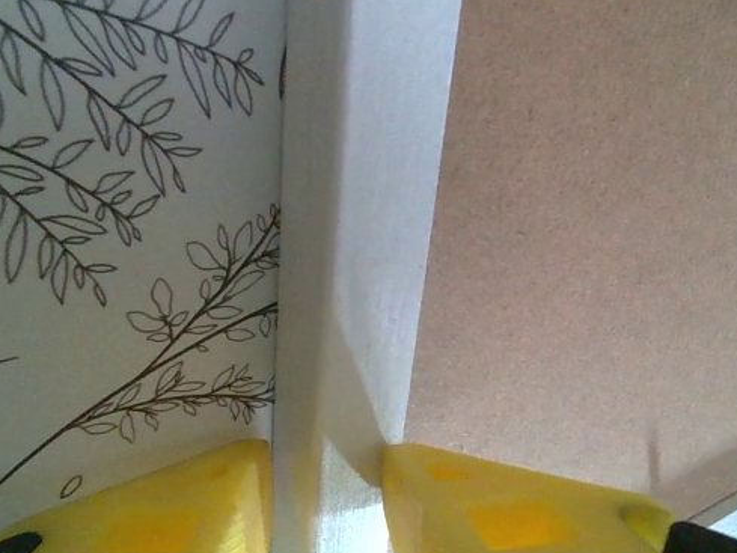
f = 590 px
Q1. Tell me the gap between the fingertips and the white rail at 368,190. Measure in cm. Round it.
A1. 4

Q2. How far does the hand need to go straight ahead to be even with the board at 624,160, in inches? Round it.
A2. 2

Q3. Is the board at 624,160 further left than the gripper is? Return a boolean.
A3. False

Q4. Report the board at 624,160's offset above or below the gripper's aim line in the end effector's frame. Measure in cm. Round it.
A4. up 4

